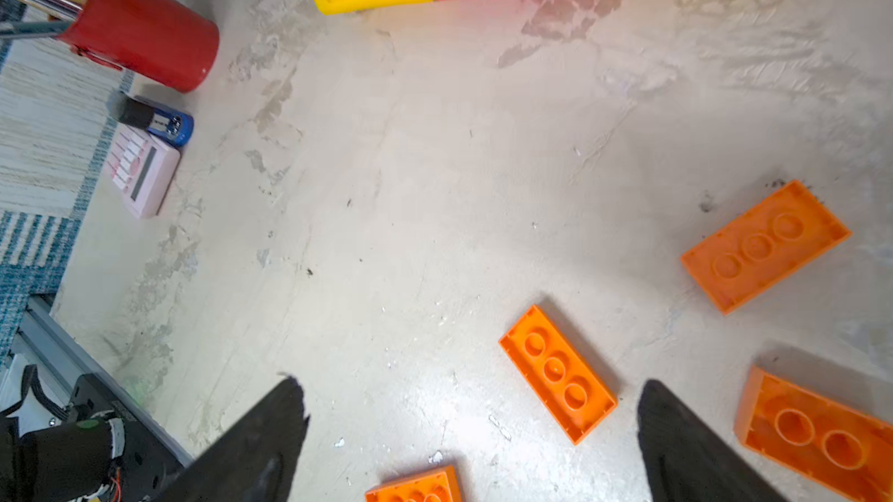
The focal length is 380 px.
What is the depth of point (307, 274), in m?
0.323
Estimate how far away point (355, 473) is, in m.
0.266
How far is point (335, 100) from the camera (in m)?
0.353
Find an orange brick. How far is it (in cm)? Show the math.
Pixel: (838, 446)
Endpoints: (806, 476), (838, 403)
Apparent size = √((838 - 806)² + (476 - 403)²) = 80 px
Real size ≈ 3.2 cm
Distance = focal length × real size / apparent size = 380 × 3.2 / 80 = 15.2 cm
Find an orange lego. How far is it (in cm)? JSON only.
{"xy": [764, 246], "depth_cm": 18.8}
